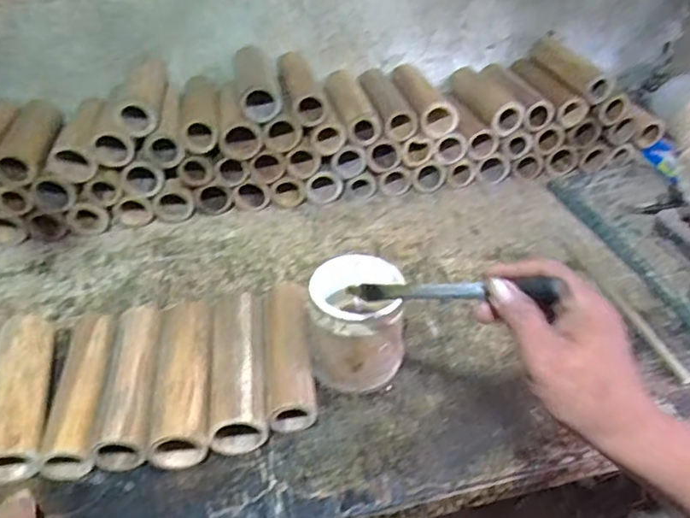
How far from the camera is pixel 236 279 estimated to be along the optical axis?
779 mm

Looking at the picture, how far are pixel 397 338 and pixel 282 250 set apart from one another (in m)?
0.271

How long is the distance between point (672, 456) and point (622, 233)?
0.572 m

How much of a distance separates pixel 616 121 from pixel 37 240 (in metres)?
0.927

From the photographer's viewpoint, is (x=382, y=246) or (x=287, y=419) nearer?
(x=287, y=419)

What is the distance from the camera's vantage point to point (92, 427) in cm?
56.0

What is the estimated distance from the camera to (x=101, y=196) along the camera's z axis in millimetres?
837

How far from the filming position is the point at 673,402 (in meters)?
0.591

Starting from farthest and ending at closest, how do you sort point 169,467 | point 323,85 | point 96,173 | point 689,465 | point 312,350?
point 323,85
point 96,173
point 312,350
point 169,467
point 689,465

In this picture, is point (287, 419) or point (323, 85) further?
point (323, 85)

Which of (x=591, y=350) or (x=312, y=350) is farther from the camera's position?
(x=312, y=350)

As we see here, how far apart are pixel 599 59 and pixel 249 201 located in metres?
0.707

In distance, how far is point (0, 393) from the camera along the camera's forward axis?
1.920ft

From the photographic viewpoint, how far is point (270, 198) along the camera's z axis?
902 mm

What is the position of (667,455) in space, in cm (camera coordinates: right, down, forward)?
(19.2, 11.7, 33.2)

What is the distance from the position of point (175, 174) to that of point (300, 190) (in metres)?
0.186

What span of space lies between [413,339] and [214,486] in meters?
0.277

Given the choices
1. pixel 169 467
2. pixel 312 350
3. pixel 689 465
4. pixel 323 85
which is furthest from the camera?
pixel 323 85

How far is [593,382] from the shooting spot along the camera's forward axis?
1.103 ft

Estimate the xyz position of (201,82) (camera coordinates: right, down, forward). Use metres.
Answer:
(-0.233, -0.287, 0.945)

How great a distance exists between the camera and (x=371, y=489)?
545mm

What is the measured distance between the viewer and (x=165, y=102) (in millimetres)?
892

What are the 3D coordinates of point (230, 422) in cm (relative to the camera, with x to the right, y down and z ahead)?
(-10.9, 15.6, 55.2)
